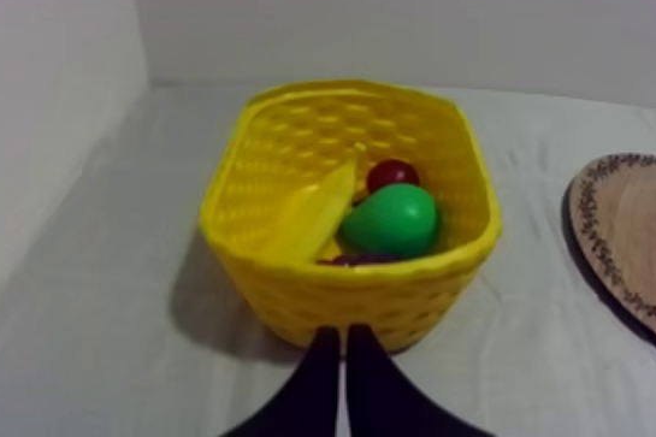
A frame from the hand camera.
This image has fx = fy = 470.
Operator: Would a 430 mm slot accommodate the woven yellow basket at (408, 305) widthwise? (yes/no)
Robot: Yes.
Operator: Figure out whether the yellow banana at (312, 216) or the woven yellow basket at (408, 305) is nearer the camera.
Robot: The woven yellow basket.
